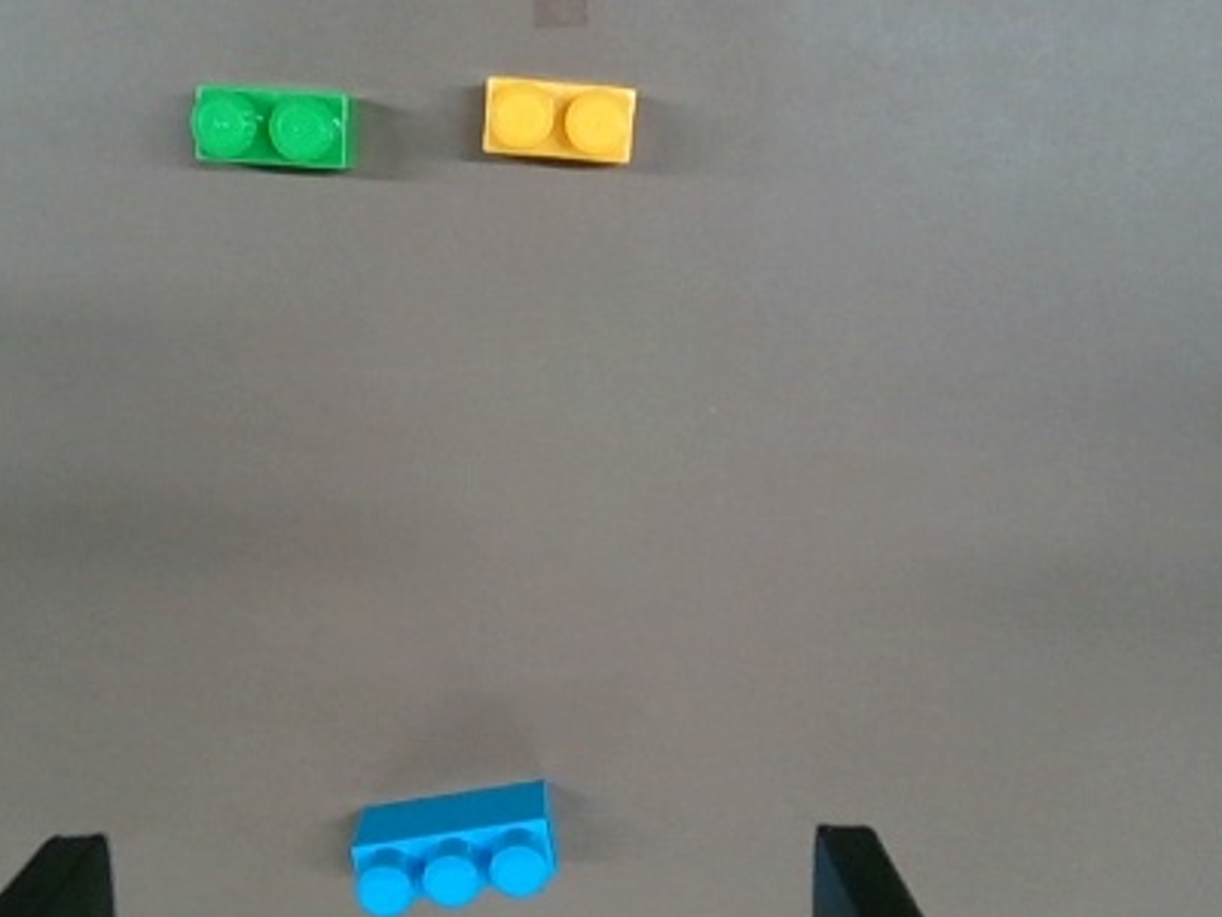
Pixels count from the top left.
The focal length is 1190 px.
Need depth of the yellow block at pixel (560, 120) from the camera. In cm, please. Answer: About 49.5 cm from the camera.
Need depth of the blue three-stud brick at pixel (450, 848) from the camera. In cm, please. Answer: About 56.9 cm from the camera.
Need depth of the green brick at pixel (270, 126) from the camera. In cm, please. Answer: About 48.4 cm from the camera.
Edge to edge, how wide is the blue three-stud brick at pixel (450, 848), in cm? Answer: 5.2 cm, roughly.
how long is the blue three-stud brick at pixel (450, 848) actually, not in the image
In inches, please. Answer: My estimate is 3.9 in.
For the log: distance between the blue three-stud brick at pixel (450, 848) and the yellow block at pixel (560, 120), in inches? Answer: About 13.5 in, straight-line.
